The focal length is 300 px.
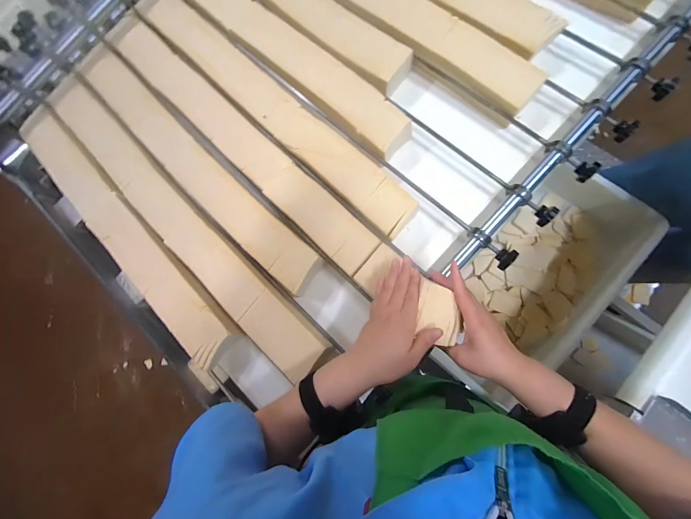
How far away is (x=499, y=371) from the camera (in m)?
0.368

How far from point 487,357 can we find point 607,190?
0.755 meters

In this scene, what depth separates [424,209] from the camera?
0.535 m

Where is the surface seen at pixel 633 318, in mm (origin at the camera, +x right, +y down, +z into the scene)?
(1072, 220, 1127)

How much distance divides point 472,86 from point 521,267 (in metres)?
0.585

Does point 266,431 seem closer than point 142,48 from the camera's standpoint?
Yes

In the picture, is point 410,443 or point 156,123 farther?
point 156,123

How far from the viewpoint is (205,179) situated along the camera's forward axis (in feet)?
1.785

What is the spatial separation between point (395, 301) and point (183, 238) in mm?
388

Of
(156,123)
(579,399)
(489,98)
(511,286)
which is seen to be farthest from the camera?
(511,286)

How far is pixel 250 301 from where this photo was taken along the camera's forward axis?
1.626ft

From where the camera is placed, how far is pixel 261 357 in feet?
1.723

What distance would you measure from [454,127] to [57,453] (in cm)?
212.9

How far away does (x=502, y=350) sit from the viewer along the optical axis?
377 millimetres

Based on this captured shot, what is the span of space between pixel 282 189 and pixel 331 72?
22.2cm

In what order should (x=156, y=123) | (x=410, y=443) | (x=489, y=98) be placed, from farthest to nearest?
1. (x=156, y=123)
2. (x=489, y=98)
3. (x=410, y=443)

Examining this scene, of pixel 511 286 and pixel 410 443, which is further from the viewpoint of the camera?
pixel 511 286

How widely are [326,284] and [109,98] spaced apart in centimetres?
54.9

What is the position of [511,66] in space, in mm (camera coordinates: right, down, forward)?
(272, -316, 496)

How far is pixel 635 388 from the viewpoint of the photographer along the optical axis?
49.1 cm

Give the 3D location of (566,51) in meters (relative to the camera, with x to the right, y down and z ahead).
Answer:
(0.389, -0.367, 0.534)

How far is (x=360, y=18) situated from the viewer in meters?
0.539

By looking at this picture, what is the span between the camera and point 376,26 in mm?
534
